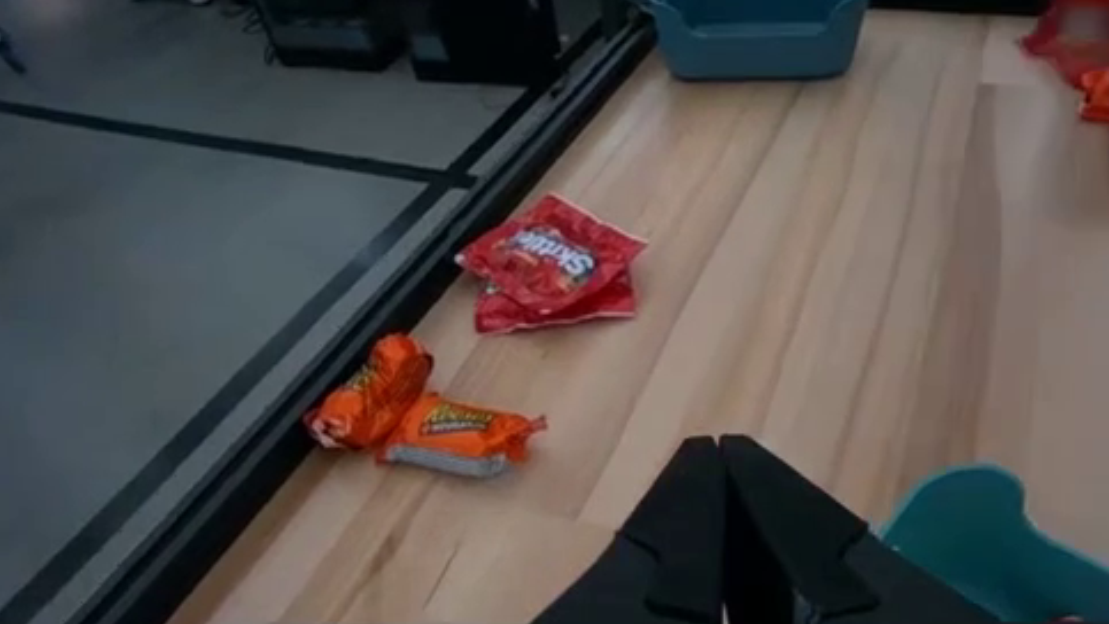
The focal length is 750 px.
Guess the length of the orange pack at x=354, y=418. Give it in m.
0.058
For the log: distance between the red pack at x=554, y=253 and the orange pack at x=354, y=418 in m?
0.130
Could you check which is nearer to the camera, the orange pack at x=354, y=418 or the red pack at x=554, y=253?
orange pack
